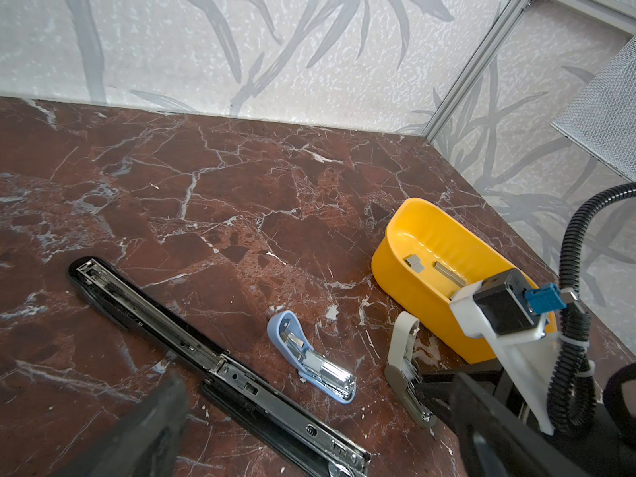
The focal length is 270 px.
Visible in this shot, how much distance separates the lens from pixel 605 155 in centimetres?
47.3

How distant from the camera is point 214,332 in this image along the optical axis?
10.00 inches

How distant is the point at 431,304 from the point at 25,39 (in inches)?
22.71

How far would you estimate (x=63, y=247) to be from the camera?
0.249 meters

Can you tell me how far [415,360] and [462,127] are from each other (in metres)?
0.698

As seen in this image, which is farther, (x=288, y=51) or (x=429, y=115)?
(x=429, y=115)

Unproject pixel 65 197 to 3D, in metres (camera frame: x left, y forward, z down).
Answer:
(0.262, 0.277, -0.040)

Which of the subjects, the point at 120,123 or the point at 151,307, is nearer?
the point at 151,307

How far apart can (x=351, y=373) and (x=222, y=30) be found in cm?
48.8

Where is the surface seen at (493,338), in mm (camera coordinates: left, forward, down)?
(-121, 185, 65)

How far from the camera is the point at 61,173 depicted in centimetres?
29.2

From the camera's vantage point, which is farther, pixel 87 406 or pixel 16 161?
pixel 16 161

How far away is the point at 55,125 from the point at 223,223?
0.232 m

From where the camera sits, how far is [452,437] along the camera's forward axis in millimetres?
277

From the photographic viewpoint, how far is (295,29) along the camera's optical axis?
46.2 centimetres

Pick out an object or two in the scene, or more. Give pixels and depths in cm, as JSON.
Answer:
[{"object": "yellow bin", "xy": [413, 284], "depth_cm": 31.6}]

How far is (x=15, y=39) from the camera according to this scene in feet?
1.061

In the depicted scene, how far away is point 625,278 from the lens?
55.3 centimetres
